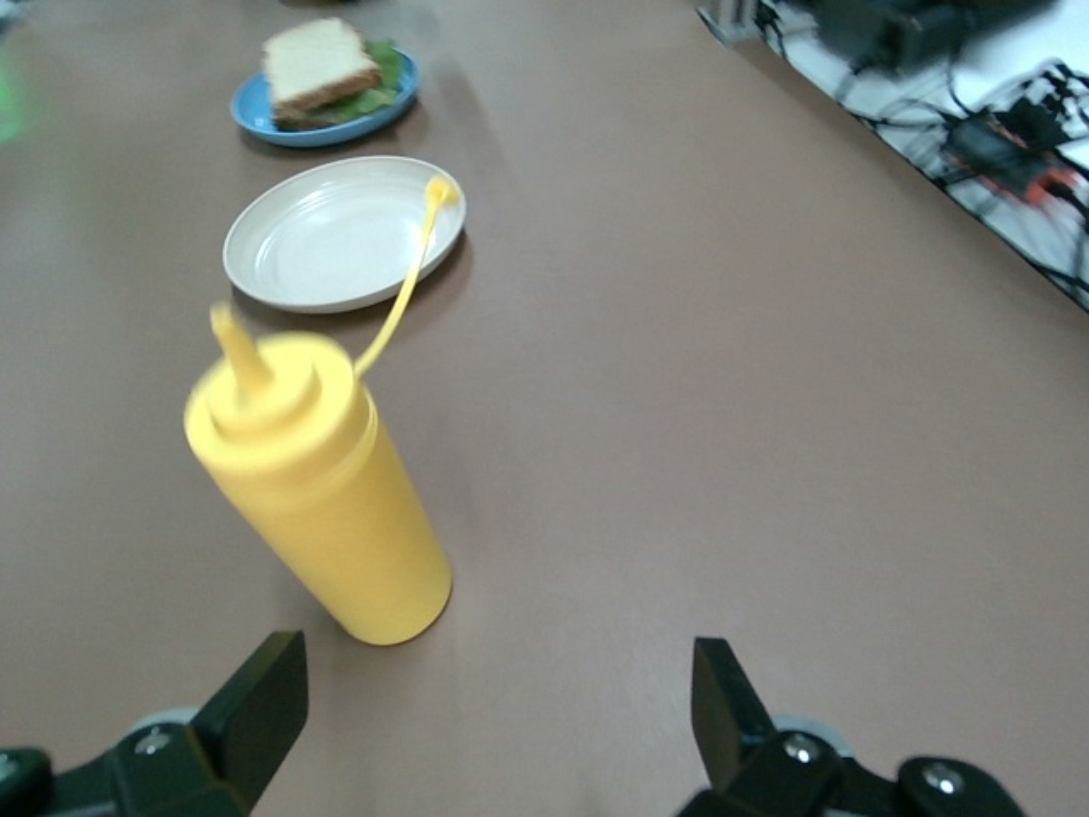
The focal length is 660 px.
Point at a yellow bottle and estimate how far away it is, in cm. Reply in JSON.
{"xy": [285, 429], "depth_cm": 21.7}
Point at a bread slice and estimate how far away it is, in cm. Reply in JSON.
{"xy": [315, 63], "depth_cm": 66.2}
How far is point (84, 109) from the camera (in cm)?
77.1
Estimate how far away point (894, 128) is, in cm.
58.7
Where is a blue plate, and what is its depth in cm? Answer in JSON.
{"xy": [250, 109], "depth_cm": 70.0}
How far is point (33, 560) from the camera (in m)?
0.395
